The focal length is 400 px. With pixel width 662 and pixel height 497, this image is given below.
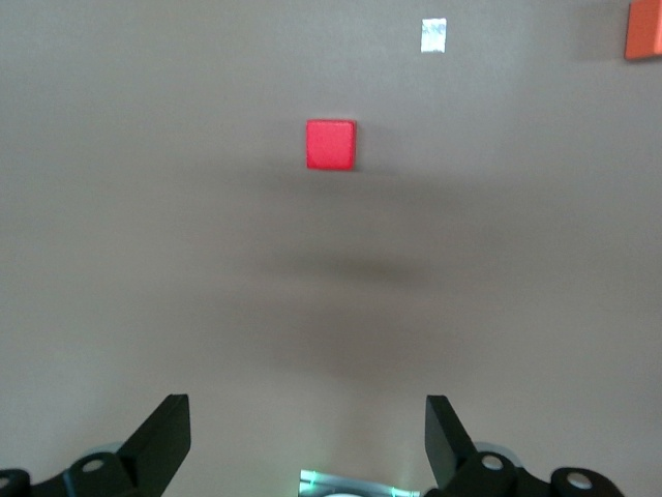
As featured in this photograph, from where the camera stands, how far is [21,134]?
1.634 ft

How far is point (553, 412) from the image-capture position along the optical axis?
21.81 inches

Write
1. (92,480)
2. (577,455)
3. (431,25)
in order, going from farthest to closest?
1. (577,455)
2. (431,25)
3. (92,480)

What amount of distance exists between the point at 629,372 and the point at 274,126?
1.798 feet

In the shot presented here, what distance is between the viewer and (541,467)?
59.1 centimetres

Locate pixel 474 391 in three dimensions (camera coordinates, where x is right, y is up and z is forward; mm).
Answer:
(196, -194, 558)

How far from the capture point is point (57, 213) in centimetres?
53.3

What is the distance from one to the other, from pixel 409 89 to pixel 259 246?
25.9 centimetres

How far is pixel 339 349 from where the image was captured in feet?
1.832

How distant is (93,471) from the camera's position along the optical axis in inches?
3.95

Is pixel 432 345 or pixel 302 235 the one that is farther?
pixel 432 345

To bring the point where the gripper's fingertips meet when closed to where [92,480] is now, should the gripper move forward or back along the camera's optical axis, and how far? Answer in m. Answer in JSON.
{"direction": "back", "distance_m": 0.067}

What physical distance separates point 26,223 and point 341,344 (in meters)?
0.463

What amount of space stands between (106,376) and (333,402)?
1.186 feet

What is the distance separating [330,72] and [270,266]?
245 millimetres

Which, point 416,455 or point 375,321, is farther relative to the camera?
point 416,455

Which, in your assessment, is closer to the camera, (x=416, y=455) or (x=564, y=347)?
(x=564, y=347)

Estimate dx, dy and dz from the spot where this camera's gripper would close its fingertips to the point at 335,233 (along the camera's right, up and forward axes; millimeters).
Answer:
(12, 86, 333)

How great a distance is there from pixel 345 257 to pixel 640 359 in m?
0.401

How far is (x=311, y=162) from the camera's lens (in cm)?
42.4

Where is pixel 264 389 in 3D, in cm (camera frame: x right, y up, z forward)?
(-10.5, -20.5, 59.9)

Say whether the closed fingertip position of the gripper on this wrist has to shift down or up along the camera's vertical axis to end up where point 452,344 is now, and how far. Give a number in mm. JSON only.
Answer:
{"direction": "down", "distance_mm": 60}

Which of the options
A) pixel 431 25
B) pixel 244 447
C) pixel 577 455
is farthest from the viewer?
pixel 244 447

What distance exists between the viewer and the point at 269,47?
43.0 centimetres

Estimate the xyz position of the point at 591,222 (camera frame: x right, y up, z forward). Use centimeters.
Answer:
(29.5, 3.5, 45.7)

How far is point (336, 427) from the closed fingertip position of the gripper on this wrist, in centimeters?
49.0

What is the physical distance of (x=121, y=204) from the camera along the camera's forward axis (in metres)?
0.517
